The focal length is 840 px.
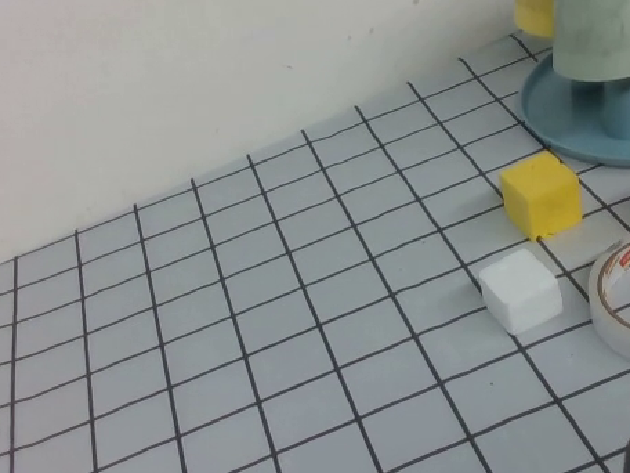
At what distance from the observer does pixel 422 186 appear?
583 mm

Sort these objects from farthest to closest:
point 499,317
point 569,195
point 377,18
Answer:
1. point 377,18
2. point 569,195
3. point 499,317

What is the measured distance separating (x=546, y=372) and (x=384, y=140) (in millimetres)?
266

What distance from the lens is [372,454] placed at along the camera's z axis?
42.1 centimetres

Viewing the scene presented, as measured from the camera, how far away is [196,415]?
0.478m

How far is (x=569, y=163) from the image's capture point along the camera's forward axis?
1.816 feet

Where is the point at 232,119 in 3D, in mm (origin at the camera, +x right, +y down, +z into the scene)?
(-63, -90, 663)

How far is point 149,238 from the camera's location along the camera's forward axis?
2.069 feet

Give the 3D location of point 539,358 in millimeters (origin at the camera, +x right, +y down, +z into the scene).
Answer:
(118, 65, 435)

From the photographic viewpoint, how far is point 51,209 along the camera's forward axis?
2.149 ft

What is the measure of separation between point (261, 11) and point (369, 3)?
8.4 centimetres

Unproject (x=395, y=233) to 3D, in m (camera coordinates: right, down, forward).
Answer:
(0.053, -0.002, 0.552)

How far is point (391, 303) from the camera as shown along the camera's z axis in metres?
0.501

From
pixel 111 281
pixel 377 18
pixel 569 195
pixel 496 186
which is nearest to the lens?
pixel 569 195

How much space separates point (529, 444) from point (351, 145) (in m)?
0.312

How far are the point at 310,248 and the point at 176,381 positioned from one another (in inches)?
5.01

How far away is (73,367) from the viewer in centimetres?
54.3

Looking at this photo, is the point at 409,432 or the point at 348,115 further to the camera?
the point at 348,115

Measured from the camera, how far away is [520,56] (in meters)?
0.677

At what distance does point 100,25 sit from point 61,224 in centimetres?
15.8

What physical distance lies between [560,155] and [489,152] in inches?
1.96

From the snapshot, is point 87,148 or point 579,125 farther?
point 87,148
